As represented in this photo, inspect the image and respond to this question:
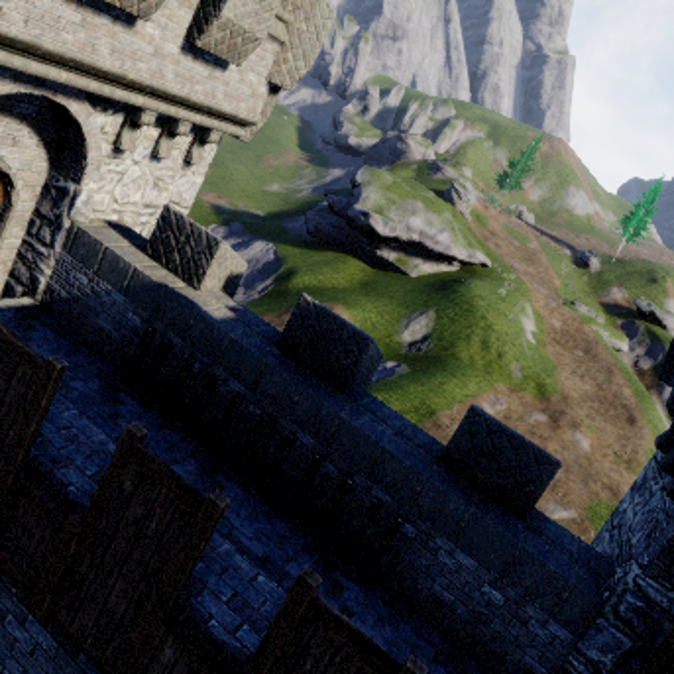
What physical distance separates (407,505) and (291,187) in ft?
225

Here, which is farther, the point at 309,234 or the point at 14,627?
the point at 309,234

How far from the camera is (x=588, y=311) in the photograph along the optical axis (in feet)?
179

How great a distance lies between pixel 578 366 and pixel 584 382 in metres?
2.12

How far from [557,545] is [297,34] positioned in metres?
9.99

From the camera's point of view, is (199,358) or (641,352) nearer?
(199,358)

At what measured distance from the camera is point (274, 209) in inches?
2718

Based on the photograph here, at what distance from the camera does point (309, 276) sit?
48.6 m

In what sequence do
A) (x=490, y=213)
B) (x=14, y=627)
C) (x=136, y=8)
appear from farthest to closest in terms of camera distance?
(x=490, y=213)
(x=136, y=8)
(x=14, y=627)

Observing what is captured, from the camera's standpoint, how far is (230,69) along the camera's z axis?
1109 cm

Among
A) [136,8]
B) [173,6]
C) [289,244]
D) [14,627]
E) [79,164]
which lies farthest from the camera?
[289,244]

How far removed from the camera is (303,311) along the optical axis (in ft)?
31.9

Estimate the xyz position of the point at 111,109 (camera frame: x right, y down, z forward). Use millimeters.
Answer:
(-3748, -3795, 9938)

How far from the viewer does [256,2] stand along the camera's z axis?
9.82 metres

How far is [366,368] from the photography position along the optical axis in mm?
9953

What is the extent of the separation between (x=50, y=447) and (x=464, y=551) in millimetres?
5276

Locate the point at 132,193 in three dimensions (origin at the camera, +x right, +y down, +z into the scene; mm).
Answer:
(-3891, -2760, 11604)

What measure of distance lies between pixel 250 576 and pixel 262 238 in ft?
165

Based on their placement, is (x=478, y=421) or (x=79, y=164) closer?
(x=478, y=421)

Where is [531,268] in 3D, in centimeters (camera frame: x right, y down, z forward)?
(1836, -680, 5965)

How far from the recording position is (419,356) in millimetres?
42212

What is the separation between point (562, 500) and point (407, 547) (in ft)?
88.5

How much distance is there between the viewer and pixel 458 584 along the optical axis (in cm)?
868
